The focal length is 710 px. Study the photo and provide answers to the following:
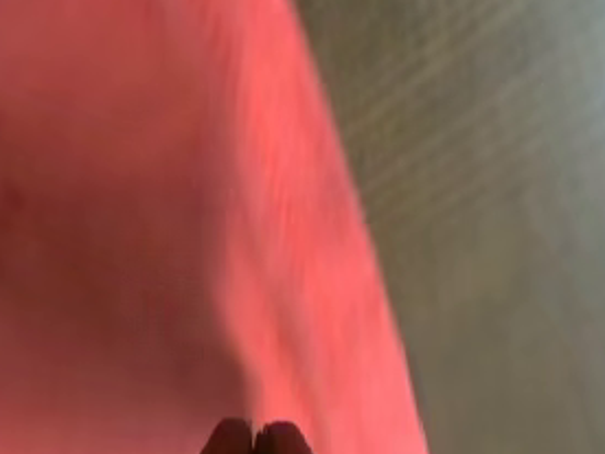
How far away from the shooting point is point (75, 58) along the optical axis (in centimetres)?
8.3

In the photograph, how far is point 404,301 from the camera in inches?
3.79

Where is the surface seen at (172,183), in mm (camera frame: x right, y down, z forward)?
(-17, -6, 90)

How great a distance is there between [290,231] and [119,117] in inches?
1.03

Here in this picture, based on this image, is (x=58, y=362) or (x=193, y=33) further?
(x=58, y=362)

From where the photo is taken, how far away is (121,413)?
4.26 inches

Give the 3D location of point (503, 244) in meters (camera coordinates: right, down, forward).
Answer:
(0.025, 0.002, 0.091)

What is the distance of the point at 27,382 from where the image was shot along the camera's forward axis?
0.11 metres

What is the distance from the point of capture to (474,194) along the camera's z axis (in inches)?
3.46

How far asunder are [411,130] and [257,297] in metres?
0.03

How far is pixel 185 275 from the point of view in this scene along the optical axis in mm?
97

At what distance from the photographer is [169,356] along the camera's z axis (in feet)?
0.34

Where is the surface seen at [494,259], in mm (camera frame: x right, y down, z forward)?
(24, 4, 92)

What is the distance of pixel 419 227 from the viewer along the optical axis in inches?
3.57

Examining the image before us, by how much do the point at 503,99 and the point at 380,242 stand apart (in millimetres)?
23

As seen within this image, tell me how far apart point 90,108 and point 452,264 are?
0.05 m

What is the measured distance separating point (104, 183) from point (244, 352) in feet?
0.10

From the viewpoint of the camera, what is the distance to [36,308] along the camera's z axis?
3.96 inches

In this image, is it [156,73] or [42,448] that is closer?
[156,73]
